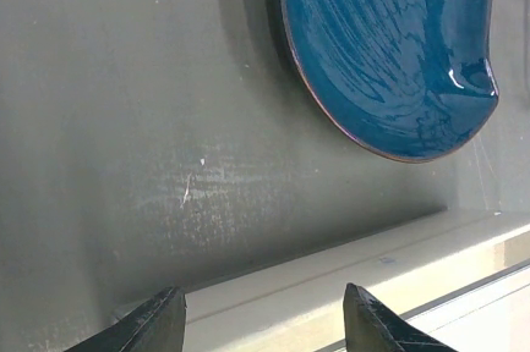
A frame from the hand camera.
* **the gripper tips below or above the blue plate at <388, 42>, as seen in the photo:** below
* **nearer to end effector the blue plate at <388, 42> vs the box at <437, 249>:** box
